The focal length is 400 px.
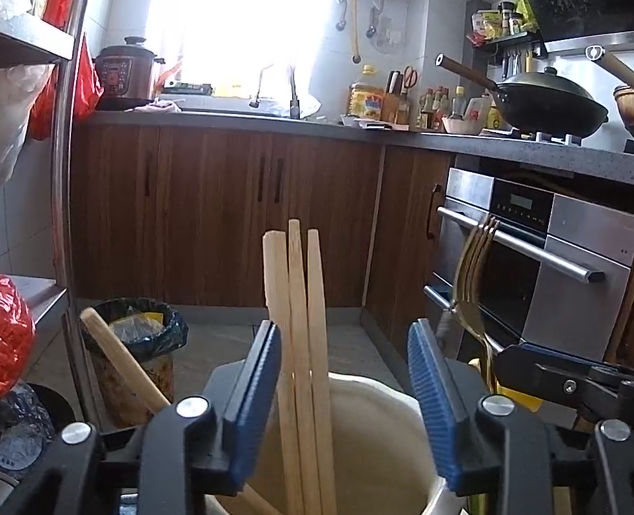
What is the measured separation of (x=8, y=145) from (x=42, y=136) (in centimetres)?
37.9

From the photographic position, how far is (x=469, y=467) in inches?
2.45

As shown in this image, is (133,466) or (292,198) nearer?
(133,466)

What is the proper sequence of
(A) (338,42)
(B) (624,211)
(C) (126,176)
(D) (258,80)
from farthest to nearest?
(A) (338,42), (D) (258,80), (C) (126,176), (B) (624,211)

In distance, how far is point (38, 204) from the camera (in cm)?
109.0

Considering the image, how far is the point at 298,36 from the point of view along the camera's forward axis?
5.644 feet

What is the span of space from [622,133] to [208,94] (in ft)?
5.709

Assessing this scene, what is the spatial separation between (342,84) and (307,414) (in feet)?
6.201

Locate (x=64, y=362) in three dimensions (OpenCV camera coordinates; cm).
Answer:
(-85.1, 36.1, 110.7)

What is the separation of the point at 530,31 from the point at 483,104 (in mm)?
390

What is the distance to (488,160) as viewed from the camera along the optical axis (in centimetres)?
81.0

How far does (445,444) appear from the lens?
72 millimetres

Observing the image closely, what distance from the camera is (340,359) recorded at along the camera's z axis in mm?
1369

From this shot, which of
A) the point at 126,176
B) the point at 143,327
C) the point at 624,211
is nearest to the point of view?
the point at 624,211

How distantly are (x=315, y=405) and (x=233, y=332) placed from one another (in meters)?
1.391

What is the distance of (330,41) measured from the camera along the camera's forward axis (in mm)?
1736

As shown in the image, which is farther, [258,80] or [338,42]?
[338,42]

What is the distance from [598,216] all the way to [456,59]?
144.8 centimetres

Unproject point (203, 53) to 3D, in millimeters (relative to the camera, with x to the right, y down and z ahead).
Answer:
(-581, -1004, 1740)

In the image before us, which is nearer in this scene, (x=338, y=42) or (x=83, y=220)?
(x=83, y=220)

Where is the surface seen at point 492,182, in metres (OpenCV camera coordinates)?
(0.377, -0.159, 0.787)

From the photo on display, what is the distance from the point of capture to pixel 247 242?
141.8 cm

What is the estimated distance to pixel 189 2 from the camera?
1613 mm
